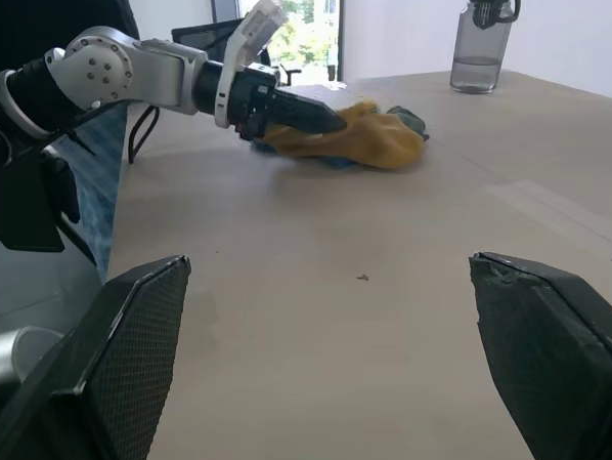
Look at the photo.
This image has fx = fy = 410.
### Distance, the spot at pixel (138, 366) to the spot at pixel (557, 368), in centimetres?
approx 7.1 centimetres

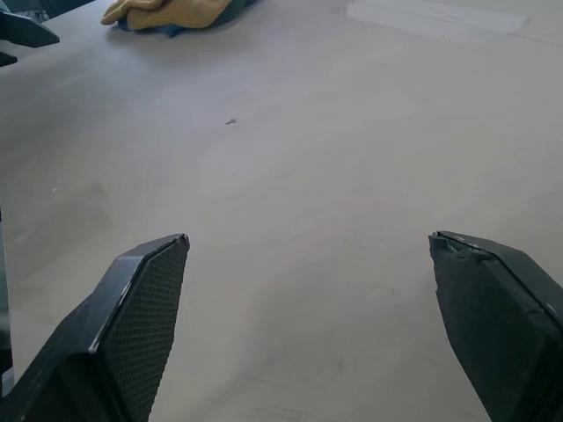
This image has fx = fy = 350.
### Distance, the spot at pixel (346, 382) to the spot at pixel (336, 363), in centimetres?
approx 0.8 centimetres

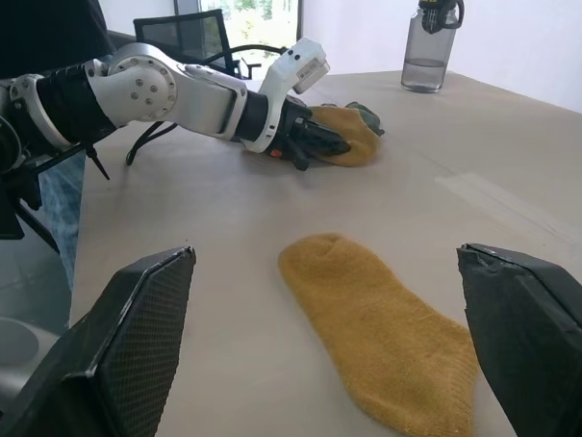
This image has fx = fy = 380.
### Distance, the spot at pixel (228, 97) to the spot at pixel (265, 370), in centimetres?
approx 25.1 centimetres

